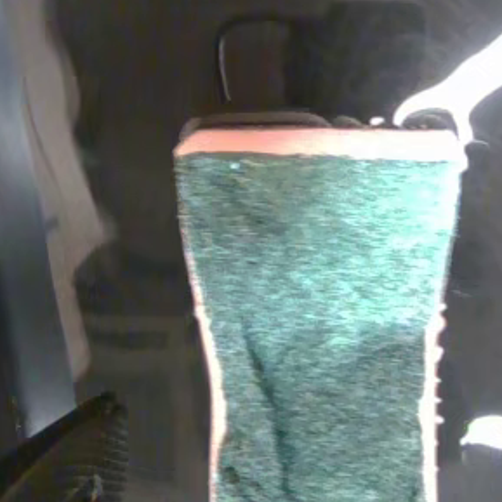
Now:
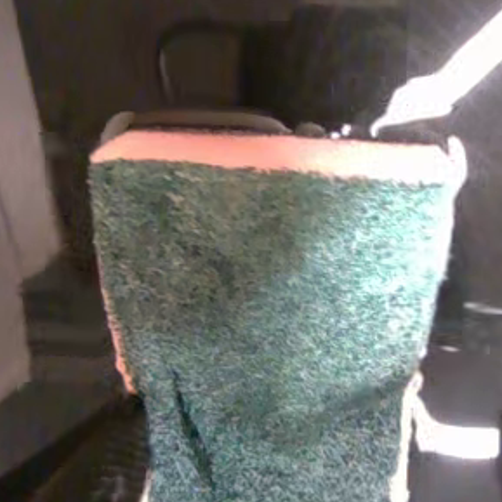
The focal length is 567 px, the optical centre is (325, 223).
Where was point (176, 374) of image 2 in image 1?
[244, 318]
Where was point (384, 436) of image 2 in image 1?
[411, 366]
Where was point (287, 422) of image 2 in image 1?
[332, 352]
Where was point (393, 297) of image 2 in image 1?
[412, 251]
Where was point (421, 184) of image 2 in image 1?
[431, 162]
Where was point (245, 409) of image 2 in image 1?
[299, 343]
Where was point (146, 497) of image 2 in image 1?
[224, 421]
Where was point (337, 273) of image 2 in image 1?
[367, 233]
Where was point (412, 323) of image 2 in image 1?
[429, 272]
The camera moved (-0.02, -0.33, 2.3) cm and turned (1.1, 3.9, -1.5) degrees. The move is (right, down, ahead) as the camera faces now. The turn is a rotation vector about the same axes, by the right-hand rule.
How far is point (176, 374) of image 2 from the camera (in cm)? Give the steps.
In image 1: (244, 318)
Lens distortion: small
With the camera's turn undone = (244, 318) rotated by (-1.1, -3.9, 1.5) degrees = (201, 328)
Parallax in y = 328 − 374 = -46 px
Pixels from centre = 328 − 223 = 105 px
Depth = (focal length × move down − pixels from centre × move ahead) / parallax = (567 × (-0.33) − 105 × 2.3) / (-46) = (-187.11 − 241.5) / (-46) = -428.61 / (-46) = 9.3 cm
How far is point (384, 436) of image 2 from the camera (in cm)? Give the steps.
In image 1: (411, 366)
Lens distortion: small
With the camera's turn undone = (411, 366) rotated by (-1.1, -3.9, 1.5) degrees = (368, 378)
Parallax in y = 378 − 436 = -58 px
Pixels from centre = 378 − 223 = 155 px
Depth = (focal length × move down − pixels from centre × move ahead) / parallax = (567 × (-0.33) − 155 × 2.3) / (-58) = (-187.11 − 356.5) / (-58) = -543.61 / (-58) = 9.4 cm
